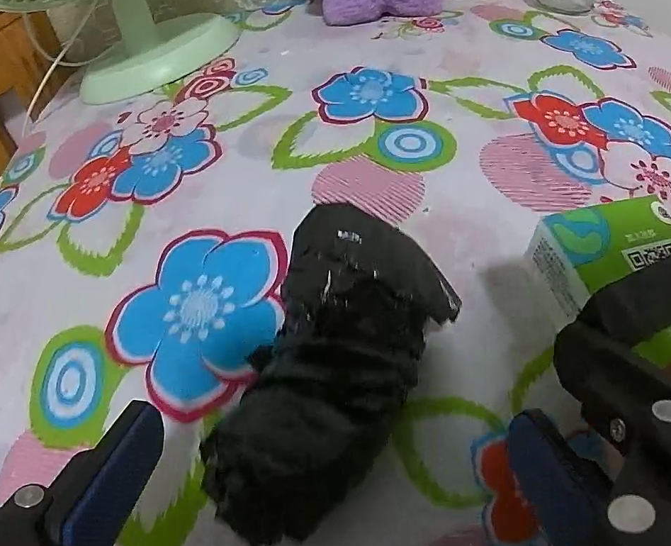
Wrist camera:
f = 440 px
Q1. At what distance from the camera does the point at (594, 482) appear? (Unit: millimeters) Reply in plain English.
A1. I'd estimate 62 millimeters.

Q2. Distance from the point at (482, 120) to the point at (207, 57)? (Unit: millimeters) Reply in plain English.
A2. I'd say 262 millimeters.

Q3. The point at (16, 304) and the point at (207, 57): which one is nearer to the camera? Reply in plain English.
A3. Pretty sure it's the point at (16, 304).

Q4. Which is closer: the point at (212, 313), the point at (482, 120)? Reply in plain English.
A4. It looks like the point at (212, 313) is nearer.

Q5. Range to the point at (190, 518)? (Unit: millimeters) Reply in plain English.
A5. The point at (190, 518) sits about 123 millimeters away.

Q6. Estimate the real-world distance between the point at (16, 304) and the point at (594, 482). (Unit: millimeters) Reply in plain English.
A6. I'd say 262 millimeters.

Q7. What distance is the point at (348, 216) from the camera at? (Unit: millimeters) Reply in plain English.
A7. Its depth is about 138 millimeters.

